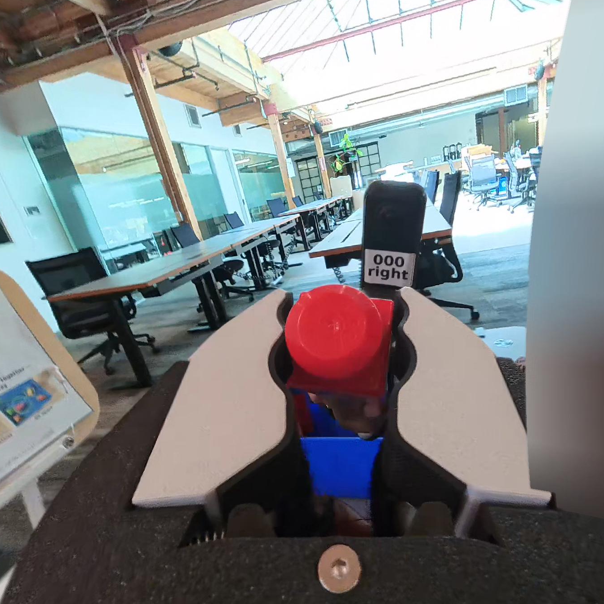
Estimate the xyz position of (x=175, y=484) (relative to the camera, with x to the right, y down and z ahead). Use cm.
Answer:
(-2.2, 3.3, 6.6)

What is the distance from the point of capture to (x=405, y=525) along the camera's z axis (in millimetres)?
208

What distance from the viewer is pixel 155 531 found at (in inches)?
2.35

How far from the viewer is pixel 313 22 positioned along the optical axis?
5.166 m

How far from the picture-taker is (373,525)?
9.41 inches

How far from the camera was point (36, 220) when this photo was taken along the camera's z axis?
516.2cm

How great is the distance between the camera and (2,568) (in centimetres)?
143.5

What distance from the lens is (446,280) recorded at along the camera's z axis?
2.183m

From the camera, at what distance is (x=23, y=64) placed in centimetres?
467.2

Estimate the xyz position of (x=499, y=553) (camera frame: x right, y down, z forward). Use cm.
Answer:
(2.8, 3.6, 4.6)

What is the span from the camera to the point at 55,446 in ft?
1.345

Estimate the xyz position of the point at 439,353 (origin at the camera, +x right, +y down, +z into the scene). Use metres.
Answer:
(0.037, 0.014, 0.090)

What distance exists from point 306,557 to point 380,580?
0.011 m

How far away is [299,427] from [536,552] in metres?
0.486

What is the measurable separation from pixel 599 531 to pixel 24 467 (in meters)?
0.474
